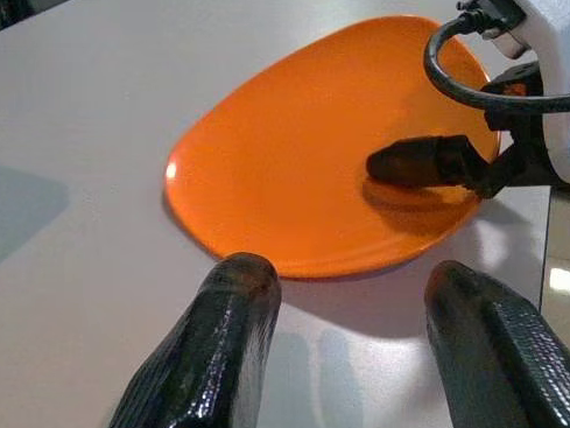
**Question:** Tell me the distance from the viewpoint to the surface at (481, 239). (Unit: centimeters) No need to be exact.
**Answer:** 28 centimeters

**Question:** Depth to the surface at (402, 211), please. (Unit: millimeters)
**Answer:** 274 millimeters

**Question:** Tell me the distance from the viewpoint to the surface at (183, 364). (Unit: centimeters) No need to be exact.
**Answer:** 6 centimeters

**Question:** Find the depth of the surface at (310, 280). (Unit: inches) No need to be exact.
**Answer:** 11 inches

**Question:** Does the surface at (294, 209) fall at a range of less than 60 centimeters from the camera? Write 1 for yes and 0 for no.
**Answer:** 1

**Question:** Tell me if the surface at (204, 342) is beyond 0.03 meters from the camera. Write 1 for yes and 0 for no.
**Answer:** 1

